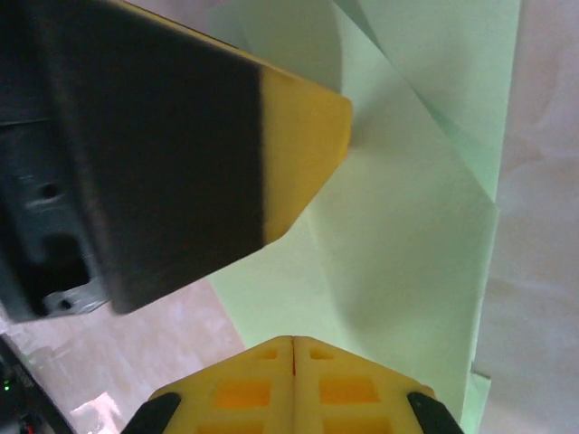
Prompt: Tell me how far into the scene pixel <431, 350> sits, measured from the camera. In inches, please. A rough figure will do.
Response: 4 inches.

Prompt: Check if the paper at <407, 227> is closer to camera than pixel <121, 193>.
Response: No.

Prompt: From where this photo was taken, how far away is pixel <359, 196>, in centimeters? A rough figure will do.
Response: 10 centimeters.

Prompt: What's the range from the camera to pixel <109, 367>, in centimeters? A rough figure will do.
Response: 23 centimeters.

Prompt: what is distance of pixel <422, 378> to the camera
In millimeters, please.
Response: 100 millimeters.

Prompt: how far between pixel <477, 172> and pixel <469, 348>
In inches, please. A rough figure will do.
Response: 2 inches.

